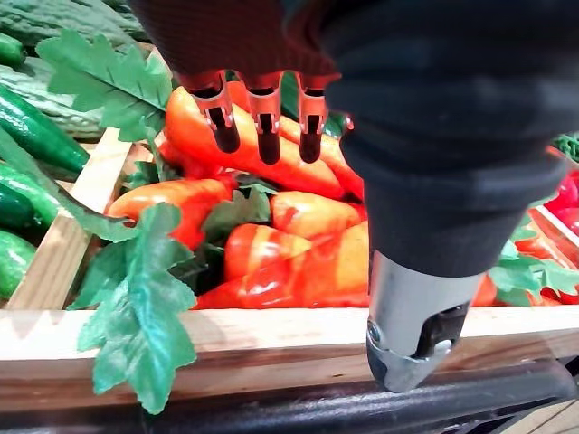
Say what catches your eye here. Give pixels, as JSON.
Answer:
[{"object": "carrot", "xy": [294, 170]}]

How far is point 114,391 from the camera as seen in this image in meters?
0.119

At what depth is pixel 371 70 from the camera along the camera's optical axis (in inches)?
1.96

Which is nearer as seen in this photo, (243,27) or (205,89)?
(243,27)

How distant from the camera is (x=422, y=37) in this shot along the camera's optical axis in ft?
0.137

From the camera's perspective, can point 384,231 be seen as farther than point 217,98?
No

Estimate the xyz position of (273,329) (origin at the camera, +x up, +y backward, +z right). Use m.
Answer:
(-0.052, -0.136, -0.012)

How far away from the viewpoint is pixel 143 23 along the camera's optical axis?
0.239 feet

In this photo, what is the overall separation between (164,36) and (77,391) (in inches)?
5.36

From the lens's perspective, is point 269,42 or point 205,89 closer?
point 269,42

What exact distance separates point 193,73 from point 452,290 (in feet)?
0.338

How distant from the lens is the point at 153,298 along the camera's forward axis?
0.097m

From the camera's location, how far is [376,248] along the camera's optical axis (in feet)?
0.245

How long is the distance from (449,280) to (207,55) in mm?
91

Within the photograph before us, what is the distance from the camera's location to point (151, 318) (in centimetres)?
9.4

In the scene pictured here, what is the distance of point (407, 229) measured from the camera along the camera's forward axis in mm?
64

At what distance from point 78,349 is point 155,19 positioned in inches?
4.40

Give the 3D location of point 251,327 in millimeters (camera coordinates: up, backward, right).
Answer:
(-50, -132, -22)
